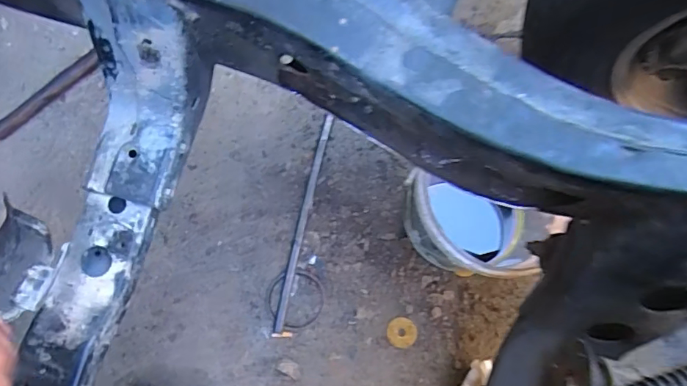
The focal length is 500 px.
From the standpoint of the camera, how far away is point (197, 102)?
2.212ft

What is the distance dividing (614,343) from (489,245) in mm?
677

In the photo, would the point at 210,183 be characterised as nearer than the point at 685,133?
No

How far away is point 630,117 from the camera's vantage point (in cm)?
45.2

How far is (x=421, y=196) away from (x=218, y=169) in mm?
458

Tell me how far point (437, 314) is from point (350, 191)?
30.4 cm

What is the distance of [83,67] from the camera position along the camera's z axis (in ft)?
3.47

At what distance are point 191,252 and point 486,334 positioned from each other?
61.0cm

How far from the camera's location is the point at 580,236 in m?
0.58

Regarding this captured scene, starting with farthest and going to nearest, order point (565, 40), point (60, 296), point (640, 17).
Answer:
point (565, 40) → point (640, 17) → point (60, 296)

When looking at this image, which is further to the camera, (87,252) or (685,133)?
(87,252)

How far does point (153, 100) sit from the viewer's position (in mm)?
630

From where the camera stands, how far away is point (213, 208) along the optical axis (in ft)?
3.36

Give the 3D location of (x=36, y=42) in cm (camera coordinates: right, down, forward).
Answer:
(-65.2, -31.8, 106.5)

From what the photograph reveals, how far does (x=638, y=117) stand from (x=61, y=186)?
1.01 metres

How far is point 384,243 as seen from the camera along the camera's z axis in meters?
1.01

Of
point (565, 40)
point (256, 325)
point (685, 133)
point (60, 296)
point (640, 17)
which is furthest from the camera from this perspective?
point (256, 325)

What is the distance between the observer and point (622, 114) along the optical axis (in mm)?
454

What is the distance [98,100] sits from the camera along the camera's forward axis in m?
1.06

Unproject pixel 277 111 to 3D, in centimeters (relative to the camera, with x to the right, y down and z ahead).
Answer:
(-14.1, -17.2, 106.4)

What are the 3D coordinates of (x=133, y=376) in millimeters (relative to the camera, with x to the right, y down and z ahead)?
(-399, 349, 953)

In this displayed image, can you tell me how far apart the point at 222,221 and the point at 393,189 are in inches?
13.98

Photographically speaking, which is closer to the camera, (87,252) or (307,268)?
(87,252)
